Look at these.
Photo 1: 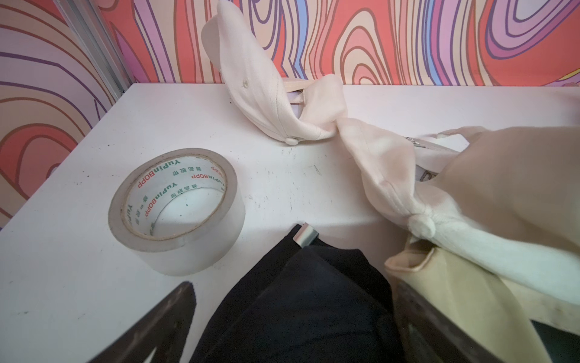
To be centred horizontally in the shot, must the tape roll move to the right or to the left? right
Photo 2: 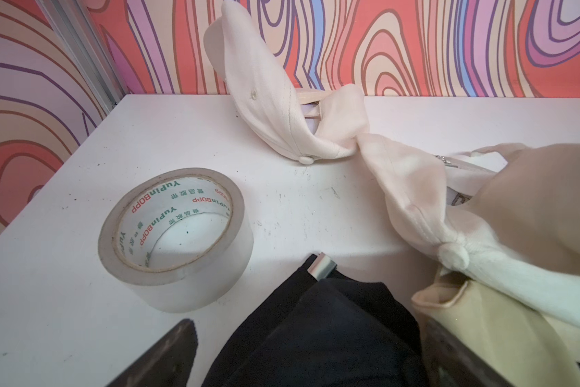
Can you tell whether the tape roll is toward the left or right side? left
